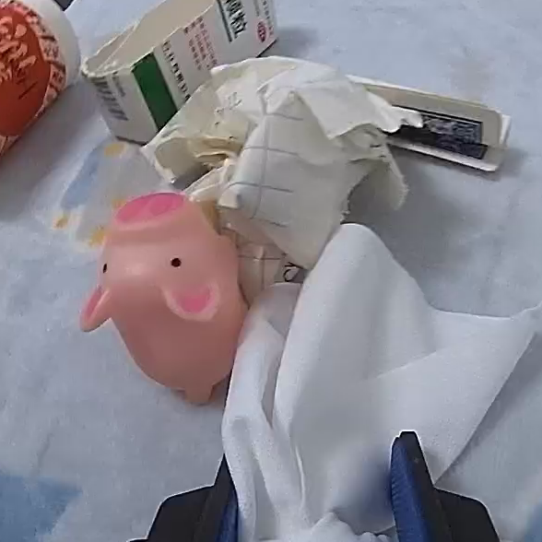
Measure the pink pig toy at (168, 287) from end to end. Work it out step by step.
Actual size ≈ 3.7 cm
Opposite edges: (104, 242), (238, 337)
Size in pixels = √((238 - 104)² + (337 - 242)²) = 164 px
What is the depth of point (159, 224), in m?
0.118
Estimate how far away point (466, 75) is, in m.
0.196
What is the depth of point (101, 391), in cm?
14.9
